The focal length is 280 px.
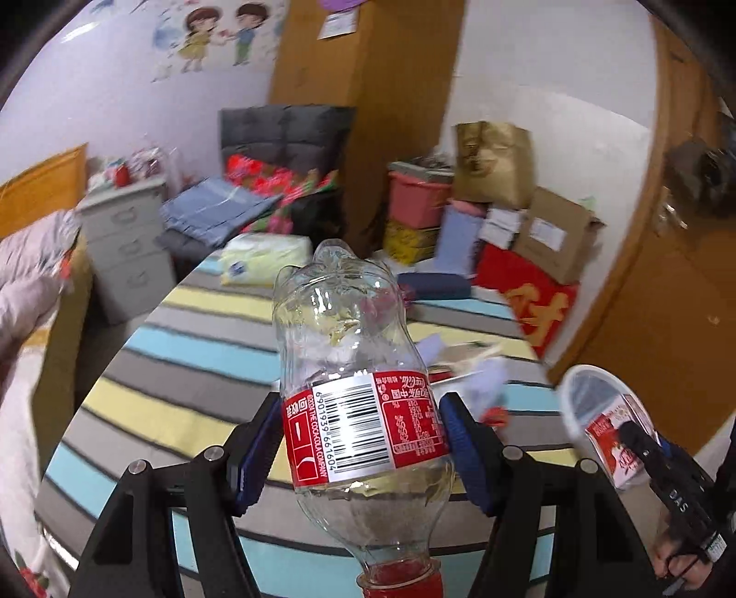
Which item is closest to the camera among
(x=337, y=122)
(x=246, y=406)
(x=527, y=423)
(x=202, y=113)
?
(x=246, y=406)

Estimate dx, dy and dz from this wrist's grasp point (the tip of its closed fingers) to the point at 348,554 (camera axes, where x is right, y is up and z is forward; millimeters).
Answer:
(-12, -137, 27)

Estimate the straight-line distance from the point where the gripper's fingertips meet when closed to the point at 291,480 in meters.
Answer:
0.132

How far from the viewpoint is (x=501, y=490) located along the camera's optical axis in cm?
6.1

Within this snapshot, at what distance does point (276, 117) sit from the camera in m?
0.664

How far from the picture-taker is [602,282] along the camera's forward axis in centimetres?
76.8

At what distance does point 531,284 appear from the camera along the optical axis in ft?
2.849

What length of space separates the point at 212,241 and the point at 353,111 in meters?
0.603

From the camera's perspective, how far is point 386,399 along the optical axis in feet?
0.289

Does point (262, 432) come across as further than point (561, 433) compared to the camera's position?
No

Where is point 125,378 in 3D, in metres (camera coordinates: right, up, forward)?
(-0.270, -0.063, 0.229)

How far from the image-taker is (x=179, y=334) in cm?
30.2

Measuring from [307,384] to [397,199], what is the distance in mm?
1110

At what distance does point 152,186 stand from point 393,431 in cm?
116.9

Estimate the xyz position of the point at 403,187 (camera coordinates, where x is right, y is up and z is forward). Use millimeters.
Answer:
(150, 527, 1012)

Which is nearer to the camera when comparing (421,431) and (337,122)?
(421,431)

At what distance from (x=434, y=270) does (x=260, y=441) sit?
3.510 ft

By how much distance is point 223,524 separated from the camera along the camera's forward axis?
4.7 centimetres

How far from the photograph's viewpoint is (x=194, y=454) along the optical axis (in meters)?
0.195

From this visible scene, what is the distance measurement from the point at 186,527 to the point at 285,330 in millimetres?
189

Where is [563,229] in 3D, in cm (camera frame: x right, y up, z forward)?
(63.3, 29.5, 70.5)

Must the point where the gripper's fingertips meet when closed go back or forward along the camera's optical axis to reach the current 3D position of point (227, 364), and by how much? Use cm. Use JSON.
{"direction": "forward", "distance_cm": 15.3}

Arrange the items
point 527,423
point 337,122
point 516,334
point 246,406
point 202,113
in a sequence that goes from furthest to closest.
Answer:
point 202,113 > point 337,122 > point 516,334 > point 527,423 > point 246,406

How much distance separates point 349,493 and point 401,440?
0.077 ft

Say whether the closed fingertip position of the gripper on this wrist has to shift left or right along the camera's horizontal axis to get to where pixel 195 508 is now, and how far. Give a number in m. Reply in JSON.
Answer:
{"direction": "left", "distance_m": 0.041}

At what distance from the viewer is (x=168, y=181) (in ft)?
3.016

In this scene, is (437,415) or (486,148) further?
(486,148)
